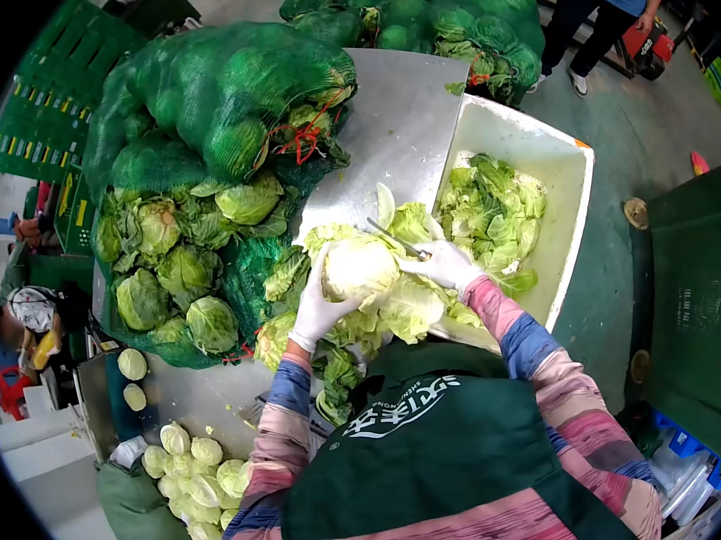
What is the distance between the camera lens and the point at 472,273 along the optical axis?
38.8 centimetres

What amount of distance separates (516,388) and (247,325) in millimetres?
573

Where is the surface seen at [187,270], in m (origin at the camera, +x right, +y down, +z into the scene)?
(-0.407, -0.002, 0.559)

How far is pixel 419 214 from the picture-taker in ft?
1.738

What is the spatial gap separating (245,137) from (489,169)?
0.851m

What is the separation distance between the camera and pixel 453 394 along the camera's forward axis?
0.785ft

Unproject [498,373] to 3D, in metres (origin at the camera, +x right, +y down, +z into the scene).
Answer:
(0.237, 0.181, 0.412)

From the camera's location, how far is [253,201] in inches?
20.94

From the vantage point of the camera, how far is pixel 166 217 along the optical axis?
50.5 centimetres

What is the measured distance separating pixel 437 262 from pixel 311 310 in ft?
0.698

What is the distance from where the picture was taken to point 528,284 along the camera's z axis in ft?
2.401

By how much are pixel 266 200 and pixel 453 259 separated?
0.395 m

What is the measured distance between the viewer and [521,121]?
606 millimetres

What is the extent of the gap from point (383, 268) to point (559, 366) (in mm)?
307

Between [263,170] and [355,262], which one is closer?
[355,262]

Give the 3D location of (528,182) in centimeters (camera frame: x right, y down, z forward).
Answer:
(64.2, -34.4, 88.9)

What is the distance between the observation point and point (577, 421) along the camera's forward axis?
18.4 centimetres

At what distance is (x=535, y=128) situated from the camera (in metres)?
0.597

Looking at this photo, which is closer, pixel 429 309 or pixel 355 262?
pixel 355 262

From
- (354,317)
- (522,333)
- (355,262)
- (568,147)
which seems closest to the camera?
(522,333)

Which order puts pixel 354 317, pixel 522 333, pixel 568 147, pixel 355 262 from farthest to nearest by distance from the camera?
pixel 568 147 → pixel 354 317 → pixel 355 262 → pixel 522 333

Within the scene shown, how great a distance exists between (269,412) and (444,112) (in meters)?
0.694
